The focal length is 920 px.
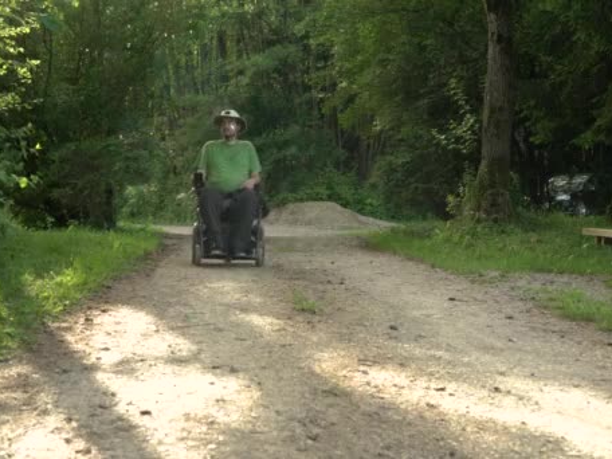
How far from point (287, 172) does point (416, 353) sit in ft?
115

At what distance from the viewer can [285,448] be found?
415cm

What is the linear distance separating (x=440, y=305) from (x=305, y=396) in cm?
415

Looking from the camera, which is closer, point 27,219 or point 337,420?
point 337,420

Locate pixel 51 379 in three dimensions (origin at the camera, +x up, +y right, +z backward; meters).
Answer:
(-0.90, -1.53, -5.52)

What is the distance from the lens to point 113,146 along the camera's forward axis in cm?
1804

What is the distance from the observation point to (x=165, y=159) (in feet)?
64.4

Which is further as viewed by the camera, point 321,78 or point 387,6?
point 321,78

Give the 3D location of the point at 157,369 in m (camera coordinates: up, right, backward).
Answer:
(-0.87, -0.92, -5.70)

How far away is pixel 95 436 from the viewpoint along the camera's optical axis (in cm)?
430

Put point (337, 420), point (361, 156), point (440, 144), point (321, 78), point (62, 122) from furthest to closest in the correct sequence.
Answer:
1. point (361, 156)
2. point (321, 78)
3. point (440, 144)
4. point (62, 122)
5. point (337, 420)

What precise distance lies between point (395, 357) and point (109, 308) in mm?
3215

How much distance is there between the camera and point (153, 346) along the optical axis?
21.2ft

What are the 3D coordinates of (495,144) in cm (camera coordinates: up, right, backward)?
(157, 349, -1681)

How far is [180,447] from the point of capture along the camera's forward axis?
13.5 feet

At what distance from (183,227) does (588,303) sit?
22.2 metres

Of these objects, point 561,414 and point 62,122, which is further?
point 62,122

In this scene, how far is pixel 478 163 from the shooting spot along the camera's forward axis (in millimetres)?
23877

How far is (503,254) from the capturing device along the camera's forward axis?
13588 millimetres

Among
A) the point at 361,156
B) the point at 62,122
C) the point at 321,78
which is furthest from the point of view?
the point at 361,156

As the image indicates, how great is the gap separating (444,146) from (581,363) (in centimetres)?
1863

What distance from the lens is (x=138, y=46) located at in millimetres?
18457

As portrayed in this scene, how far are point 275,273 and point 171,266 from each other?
5.57 feet
